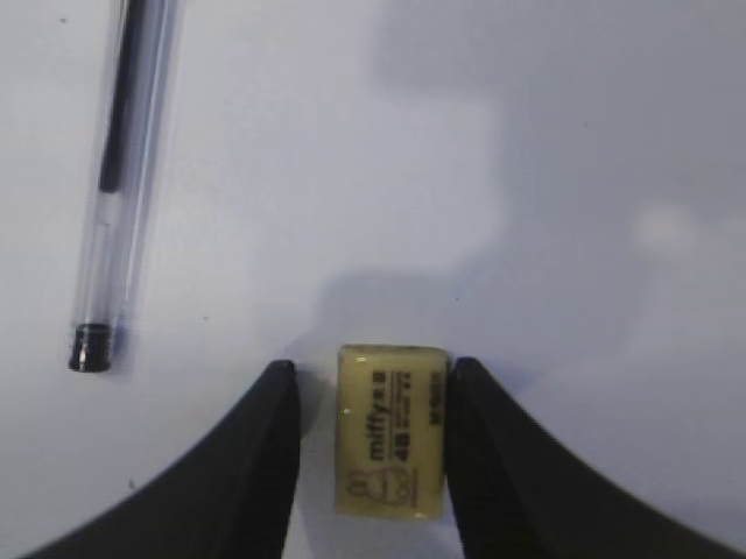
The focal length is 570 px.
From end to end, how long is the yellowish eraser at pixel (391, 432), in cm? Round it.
close to 3 centimeters
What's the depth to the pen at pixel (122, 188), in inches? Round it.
Somewhere near 5 inches.
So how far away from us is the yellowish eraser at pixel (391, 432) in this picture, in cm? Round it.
Estimated at 11 centimeters.
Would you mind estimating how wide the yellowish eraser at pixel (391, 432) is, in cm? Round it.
Looks like 2 centimeters.
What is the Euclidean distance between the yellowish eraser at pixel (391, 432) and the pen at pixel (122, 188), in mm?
Just about 77 millimeters.
